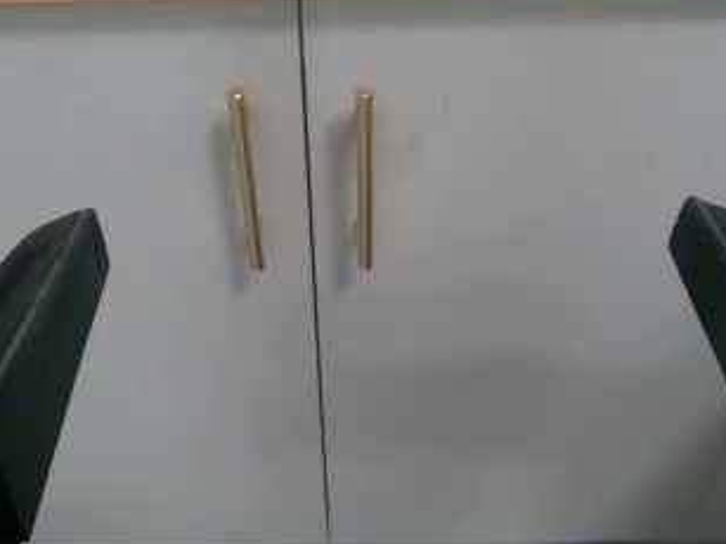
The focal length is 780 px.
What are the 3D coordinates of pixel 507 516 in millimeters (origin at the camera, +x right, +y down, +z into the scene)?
(149, 255, 811)

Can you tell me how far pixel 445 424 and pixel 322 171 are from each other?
11.68 inches

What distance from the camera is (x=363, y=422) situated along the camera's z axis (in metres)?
0.693

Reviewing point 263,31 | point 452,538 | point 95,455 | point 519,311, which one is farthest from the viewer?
point 452,538

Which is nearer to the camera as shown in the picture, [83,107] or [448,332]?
[83,107]

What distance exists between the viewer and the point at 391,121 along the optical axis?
1.602 ft

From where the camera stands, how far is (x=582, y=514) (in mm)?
815

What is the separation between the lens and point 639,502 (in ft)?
2.648

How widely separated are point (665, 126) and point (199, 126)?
29.8cm

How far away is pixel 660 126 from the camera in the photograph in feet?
1.640

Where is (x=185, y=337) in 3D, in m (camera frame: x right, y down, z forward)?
(-0.143, 0.052, 0.613)

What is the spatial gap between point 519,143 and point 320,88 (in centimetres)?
13.5

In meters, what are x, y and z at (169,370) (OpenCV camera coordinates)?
(-0.163, 0.081, 0.638)

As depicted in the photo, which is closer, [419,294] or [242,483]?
[419,294]

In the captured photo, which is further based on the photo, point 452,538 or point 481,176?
point 452,538

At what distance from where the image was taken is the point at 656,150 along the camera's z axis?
0.512 meters

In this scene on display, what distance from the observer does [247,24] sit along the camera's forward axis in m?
0.440

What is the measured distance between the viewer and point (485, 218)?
21.41 inches

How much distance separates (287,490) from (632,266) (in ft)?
1.300

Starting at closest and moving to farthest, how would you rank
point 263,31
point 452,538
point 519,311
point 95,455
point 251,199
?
point 263,31 → point 251,199 → point 519,311 → point 95,455 → point 452,538

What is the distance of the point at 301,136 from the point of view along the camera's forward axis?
0.492m

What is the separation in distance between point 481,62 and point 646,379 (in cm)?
34.9

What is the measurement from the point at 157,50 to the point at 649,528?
27.99 inches
